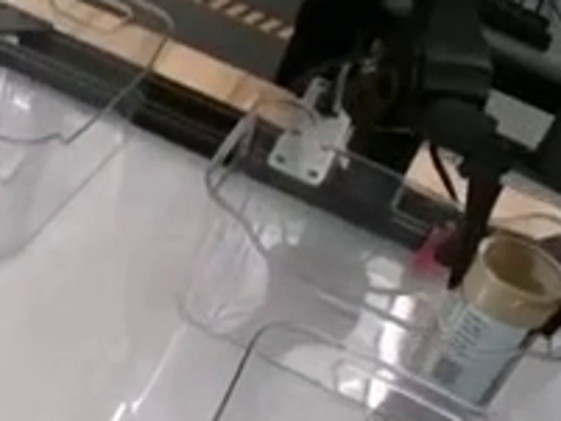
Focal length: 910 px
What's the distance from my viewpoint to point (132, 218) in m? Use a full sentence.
Seen from the camera, point (132, 218) lies at a depth of 0.693 meters.

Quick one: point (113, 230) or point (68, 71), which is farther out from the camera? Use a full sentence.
For point (68, 71) versus point (113, 230), the deeper object is point (68, 71).

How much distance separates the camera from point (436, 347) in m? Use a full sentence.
The distance from the camera to point (436, 347) is 0.605 meters.

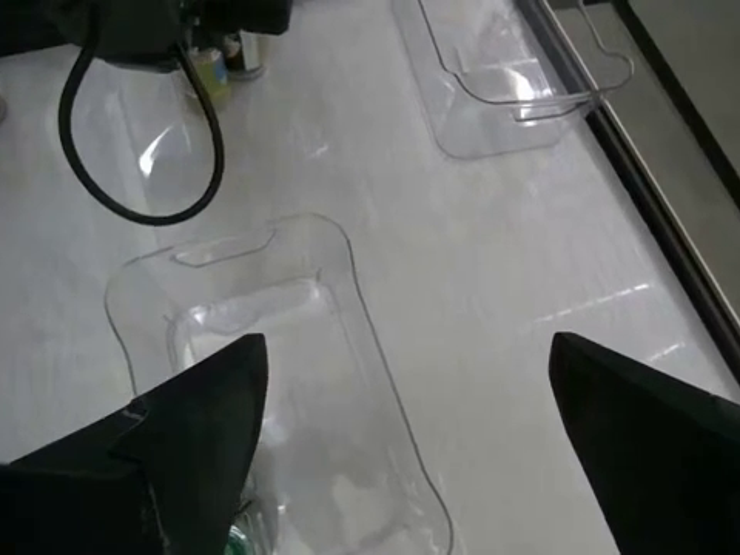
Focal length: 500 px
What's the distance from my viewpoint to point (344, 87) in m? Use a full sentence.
Seen from the camera, point (344, 87) lies at a depth of 0.536 meters.

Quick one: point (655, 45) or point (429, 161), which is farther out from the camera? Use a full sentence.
For point (429, 161) versus point (655, 45), the deeper object is point (655, 45).

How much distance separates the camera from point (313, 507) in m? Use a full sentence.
The distance from the camera to point (313, 507) is 0.400 meters.

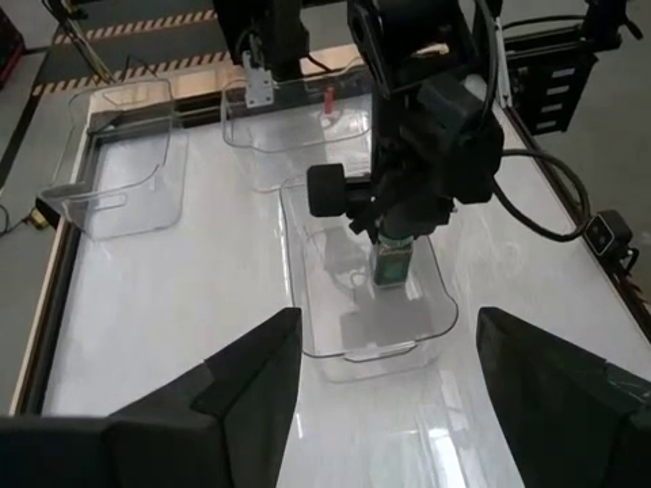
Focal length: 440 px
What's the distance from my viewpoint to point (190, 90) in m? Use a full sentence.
Seen from the camera, point (190, 90) lies at a depth of 0.887 meters.

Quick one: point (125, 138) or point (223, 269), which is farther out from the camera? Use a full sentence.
For point (223, 269) versus point (125, 138), the deeper object is point (125, 138).

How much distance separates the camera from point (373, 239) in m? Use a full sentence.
The distance from the camera to point (373, 239) is 0.509 meters.

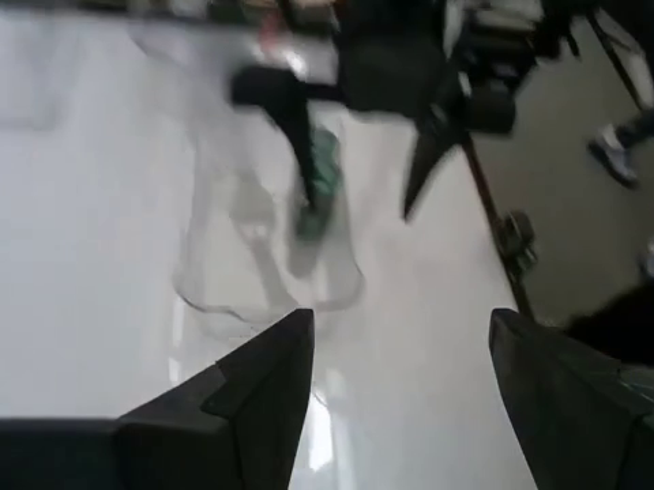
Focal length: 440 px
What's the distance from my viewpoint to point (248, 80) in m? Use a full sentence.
Seen from the camera, point (248, 80) lies at a depth of 0.269 meters.

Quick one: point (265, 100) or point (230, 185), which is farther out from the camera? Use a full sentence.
For point (230, 185) versus point (265, 100), the deeper object is point (230, 185).

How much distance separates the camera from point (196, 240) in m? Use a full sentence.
The distance from the camera to point (196, 240) is 0.536 meters.

